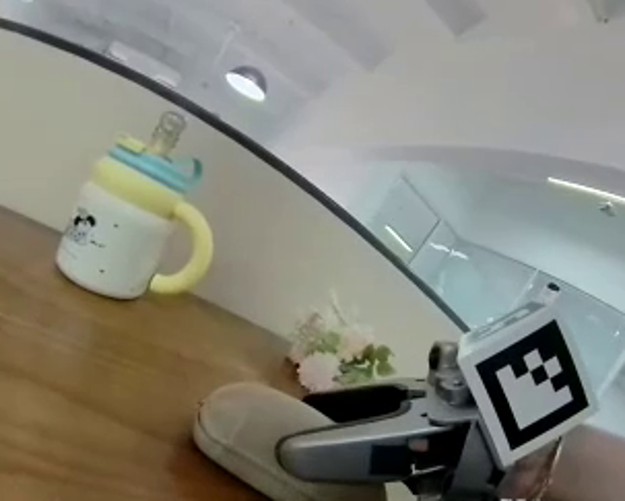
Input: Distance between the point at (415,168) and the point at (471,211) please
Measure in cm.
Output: roughly 103.5 centimeters
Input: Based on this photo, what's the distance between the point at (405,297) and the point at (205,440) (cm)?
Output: roughly 65.2 centimeters
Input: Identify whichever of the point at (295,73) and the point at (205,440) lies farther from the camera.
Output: the point at (295,73)
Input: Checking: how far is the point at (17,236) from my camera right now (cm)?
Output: roughly 30.2 centimeters
